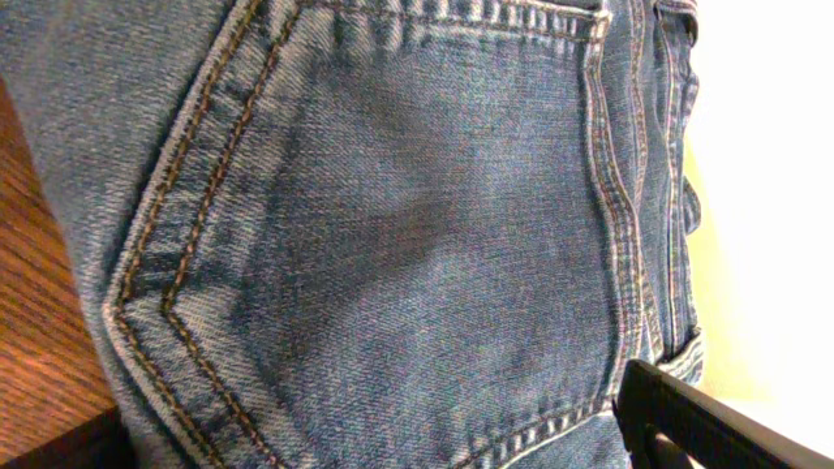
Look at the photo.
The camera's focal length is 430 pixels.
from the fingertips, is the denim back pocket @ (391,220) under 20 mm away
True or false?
False
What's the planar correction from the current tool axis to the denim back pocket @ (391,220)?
Left by 5 mm and up by 32 mm
